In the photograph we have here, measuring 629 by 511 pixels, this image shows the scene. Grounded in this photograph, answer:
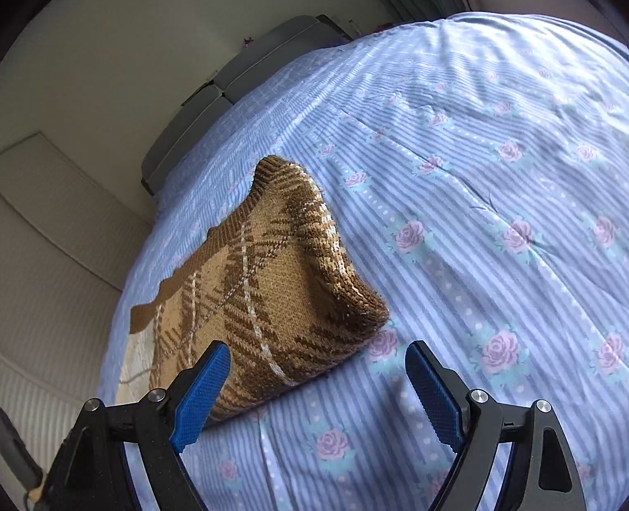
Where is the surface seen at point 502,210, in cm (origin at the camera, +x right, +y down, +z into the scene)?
(11.6, -3.0, 12.5)

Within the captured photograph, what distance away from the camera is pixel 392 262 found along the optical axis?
15.6cm

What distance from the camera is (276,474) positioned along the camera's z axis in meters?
0.121

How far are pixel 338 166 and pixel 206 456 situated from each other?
304 millimetres

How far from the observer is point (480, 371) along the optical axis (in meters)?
0.096

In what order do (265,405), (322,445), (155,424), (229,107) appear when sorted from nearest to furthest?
1. (155,424)
2. (322,445)
3. (265,405)
4. (229,107)

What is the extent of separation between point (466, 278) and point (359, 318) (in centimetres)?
6.5

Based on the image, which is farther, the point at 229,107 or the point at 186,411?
the point at 229,107

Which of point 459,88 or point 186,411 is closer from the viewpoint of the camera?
point 186,411

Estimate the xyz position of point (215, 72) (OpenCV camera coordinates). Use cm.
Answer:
(-78.5, -147.2, 153.5)

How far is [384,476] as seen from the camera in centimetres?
9.1

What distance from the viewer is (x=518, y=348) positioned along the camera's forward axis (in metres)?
0.089

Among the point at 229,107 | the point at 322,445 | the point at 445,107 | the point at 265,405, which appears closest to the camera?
the point at 322,445

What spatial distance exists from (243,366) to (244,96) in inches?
70.84

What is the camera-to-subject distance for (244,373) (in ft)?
0.488

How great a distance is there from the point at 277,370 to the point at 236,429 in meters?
0.081

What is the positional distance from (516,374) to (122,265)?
2211mm

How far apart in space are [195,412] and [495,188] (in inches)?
7.86

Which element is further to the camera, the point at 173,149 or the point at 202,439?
the point at 173,149

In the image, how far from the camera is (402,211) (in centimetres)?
17.0

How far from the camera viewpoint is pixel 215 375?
9.3cm

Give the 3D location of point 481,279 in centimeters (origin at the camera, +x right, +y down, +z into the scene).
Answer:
(9.1, 1.2, 11.7)

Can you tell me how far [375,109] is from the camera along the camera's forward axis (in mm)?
274
